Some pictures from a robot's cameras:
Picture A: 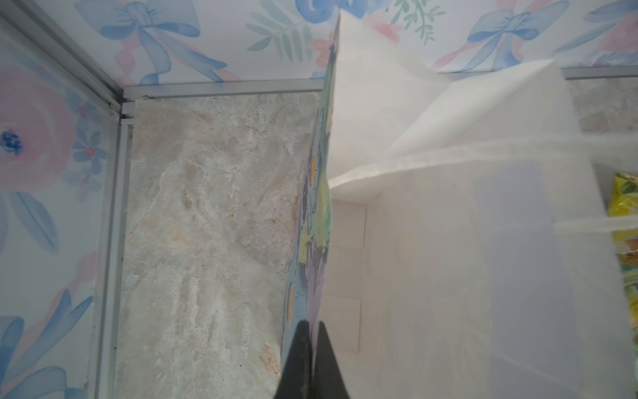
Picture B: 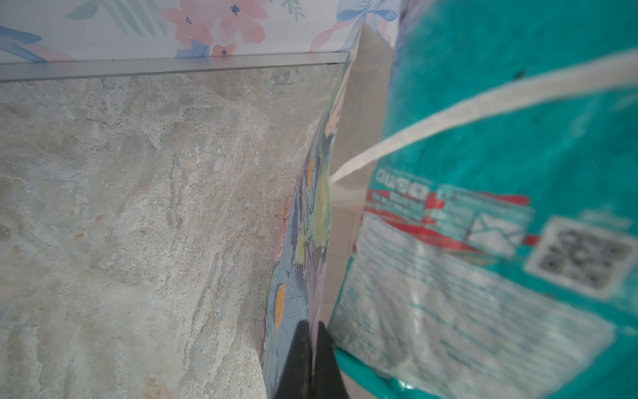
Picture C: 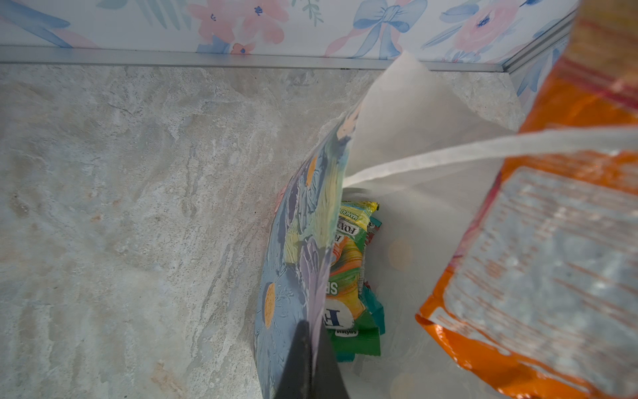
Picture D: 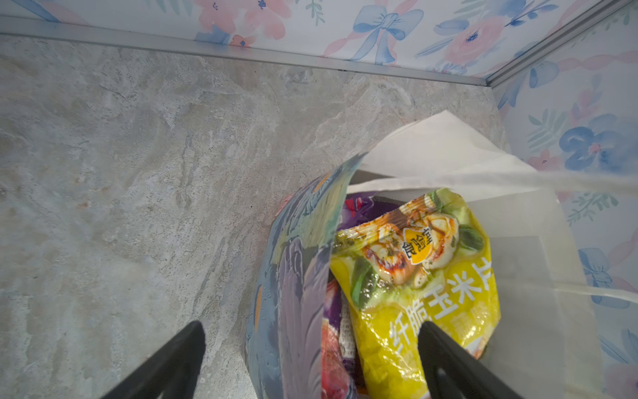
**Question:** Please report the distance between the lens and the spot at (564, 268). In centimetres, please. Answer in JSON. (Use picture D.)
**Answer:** {"value_cm": 16.1}

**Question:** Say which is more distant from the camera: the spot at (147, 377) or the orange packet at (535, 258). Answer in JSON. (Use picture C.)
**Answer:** {"value": "spot at (147, 377)"}

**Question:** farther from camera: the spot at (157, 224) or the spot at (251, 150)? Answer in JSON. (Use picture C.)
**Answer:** {"value": "spot at (251, 150)"}

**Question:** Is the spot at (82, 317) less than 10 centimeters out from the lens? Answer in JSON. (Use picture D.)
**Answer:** {"value": false}

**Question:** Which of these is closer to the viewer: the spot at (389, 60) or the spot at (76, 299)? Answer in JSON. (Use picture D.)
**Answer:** {"value": "spot at (76, 299)"}

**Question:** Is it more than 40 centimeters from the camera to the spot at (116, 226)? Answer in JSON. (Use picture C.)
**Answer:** {"value": false}

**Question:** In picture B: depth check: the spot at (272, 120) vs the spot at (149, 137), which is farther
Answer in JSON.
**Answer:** {"value": "spot at (272, 120)"}

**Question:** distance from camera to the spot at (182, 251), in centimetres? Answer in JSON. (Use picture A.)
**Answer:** {"value_cm": 32.8}

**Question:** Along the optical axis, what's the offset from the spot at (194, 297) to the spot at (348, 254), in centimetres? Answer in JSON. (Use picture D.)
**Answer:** {"value_cm": -15.1}

